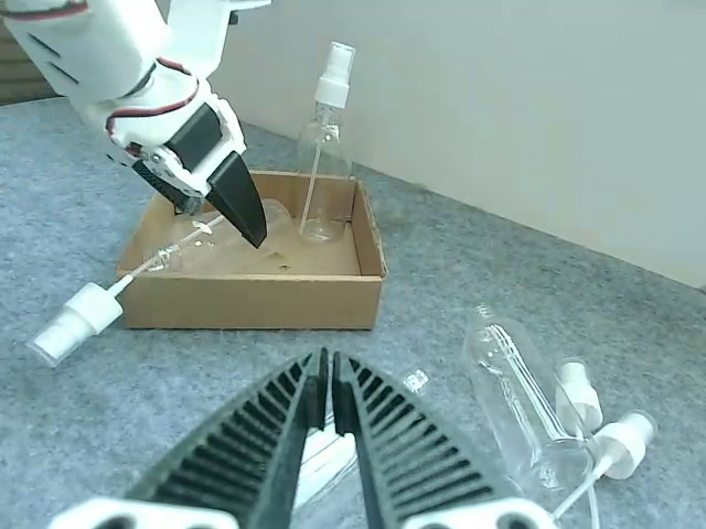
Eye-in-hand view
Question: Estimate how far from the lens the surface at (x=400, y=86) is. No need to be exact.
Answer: About 48cm.

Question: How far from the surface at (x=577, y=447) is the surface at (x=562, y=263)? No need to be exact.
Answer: About 19cm.

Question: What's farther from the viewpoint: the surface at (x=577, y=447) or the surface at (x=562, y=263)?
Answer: The surface at (x=562, y=263).

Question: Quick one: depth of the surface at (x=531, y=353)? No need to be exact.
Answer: About 32cm.

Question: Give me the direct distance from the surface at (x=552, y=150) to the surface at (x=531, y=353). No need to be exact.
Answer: About 19cm.

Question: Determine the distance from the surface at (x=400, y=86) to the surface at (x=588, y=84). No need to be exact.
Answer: About 17cm.

